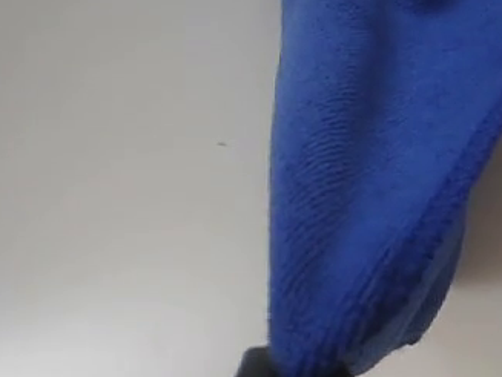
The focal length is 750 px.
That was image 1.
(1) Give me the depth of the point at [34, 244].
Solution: About 48.5cm
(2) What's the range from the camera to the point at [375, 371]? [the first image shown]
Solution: About 37.1cm
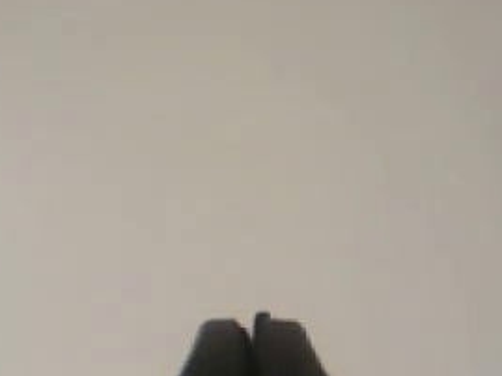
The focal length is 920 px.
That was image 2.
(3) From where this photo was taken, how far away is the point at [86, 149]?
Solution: About 34.6cm
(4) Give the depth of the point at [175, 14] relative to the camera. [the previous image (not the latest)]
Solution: About 43.9cm
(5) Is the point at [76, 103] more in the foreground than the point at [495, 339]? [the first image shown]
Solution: No
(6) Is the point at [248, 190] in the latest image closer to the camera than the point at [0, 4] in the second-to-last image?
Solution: Yes
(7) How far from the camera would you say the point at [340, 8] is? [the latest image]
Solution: About 34.7cm
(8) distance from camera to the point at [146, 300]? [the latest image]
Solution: About 32.7cm
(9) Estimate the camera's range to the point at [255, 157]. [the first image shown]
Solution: About 40.9cm
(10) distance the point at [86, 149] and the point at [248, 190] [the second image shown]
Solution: About 6.5cm
